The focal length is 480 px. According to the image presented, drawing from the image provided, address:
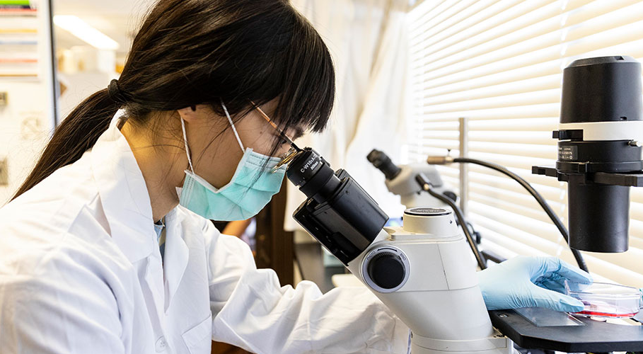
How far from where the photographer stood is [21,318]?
633 millimetres

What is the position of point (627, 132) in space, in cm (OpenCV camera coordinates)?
(42, -6, 66)

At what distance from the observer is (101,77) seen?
2.81m

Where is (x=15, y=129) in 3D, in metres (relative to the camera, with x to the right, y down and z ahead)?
(-1.67, -0.26, 2.64)

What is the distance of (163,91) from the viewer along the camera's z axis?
0.83m

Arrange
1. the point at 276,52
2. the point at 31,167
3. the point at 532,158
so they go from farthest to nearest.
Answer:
the point at 532,158, the point at 31,167, the point at 276,52

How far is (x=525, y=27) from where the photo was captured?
135cm

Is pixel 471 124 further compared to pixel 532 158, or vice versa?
pixel 471 124

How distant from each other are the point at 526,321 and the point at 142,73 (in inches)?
29.6

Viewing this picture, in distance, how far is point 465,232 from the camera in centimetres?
111

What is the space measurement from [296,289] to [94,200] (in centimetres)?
53

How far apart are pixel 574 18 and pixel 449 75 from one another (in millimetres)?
796

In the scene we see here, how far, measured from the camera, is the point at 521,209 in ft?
4.58

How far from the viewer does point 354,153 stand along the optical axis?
2210mm

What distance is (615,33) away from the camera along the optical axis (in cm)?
102

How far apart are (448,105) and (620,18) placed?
957 millimetres

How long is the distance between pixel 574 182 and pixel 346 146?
5.19 feet

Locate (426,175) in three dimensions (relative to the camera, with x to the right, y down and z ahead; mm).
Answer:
(327, -6, 1503)

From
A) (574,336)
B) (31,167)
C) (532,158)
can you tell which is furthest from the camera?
(532,158)

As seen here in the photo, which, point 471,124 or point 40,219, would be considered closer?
point 40,219

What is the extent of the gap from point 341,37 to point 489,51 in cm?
82

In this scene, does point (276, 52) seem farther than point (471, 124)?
No

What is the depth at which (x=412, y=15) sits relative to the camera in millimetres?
2233
